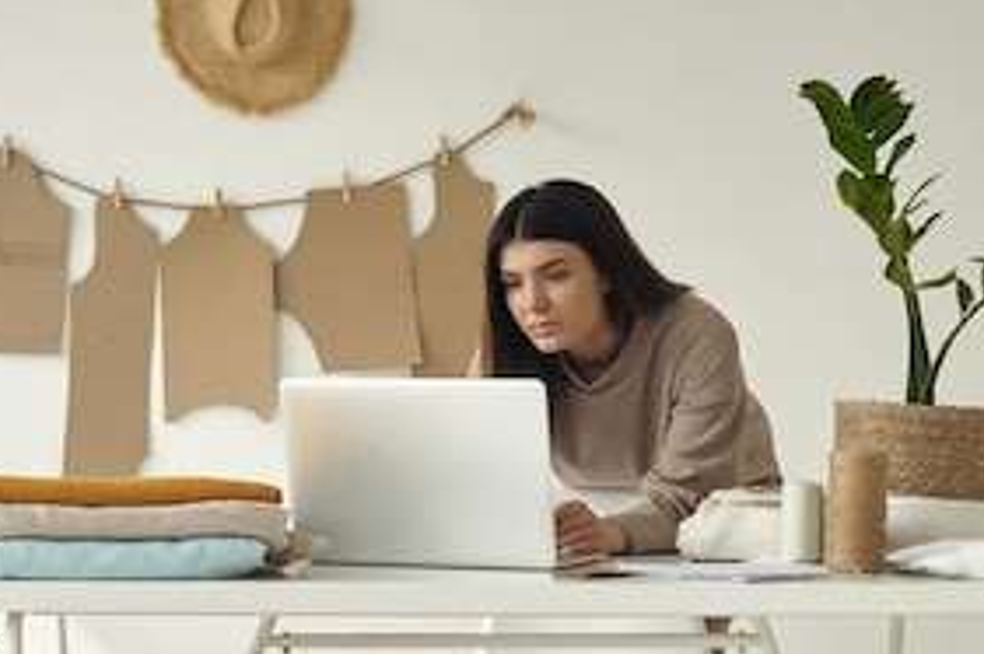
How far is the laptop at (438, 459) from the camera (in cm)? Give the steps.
Opposite edges: (285, 475), (556, 477)
True size ≈ 29.0 cm
Size in the image = √((556 - 285)² + (477 - 475)²) = 271 px
Focal length ≈ 2330 px
Distance from the camera = focal length × true size / size in the image = 2330 × 29.0 / 271 = 249.3 cm
